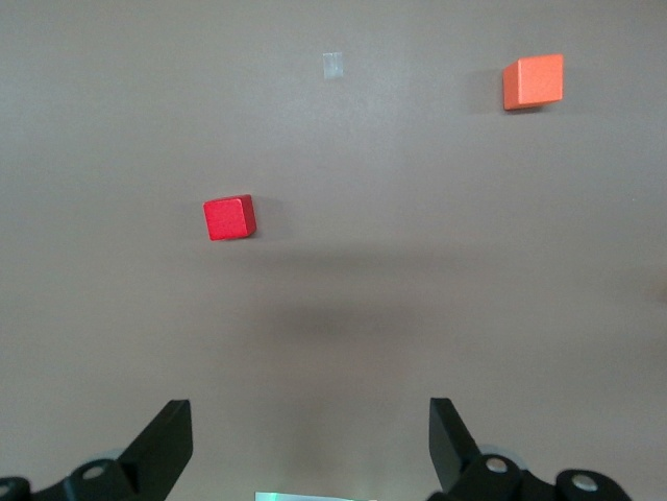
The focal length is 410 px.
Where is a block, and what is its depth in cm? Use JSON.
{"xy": [534, 78], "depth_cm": 45.2}
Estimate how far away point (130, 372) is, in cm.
60.1
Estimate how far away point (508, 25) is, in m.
0.48
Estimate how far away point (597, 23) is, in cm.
47.4
